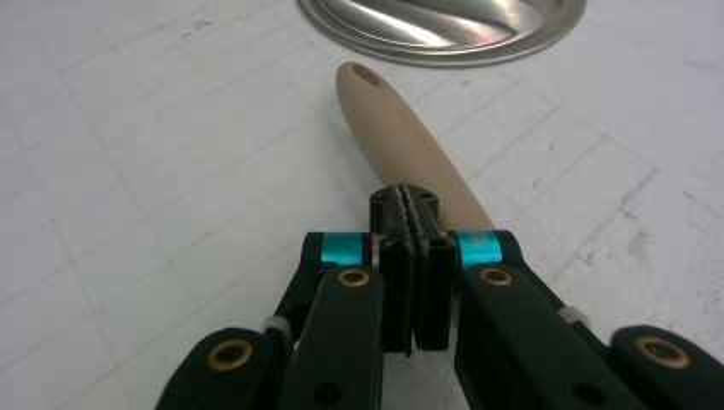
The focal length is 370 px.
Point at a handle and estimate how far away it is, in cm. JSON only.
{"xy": [408, 159], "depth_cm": 9.9}
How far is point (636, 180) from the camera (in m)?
0.122
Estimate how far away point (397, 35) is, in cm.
16.1
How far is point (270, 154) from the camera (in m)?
0.133
